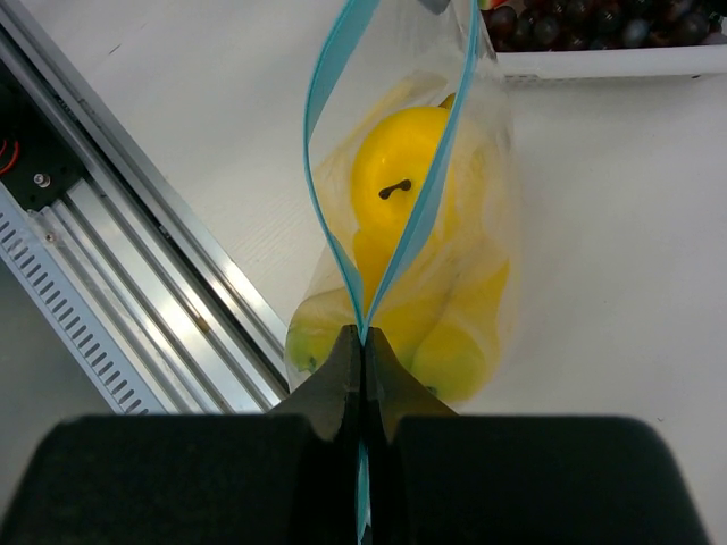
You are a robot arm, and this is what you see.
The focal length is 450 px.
Is there more horizontal room between the dark round fruit at [634, 34] and the right edge of the photo than between it and the left edge? no
Suppose two grippers wait at opposite side edges of the image. Which one, left or right, has the shorter reach to the dark round fruit at [634, 34]? right
